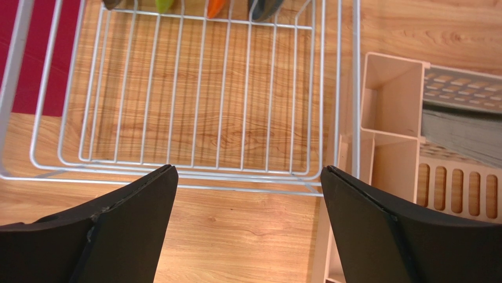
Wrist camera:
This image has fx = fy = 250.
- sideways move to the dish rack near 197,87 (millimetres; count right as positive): -66
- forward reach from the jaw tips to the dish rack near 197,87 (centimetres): 18.6
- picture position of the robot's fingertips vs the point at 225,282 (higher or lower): higher
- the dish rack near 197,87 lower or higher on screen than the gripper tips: higher
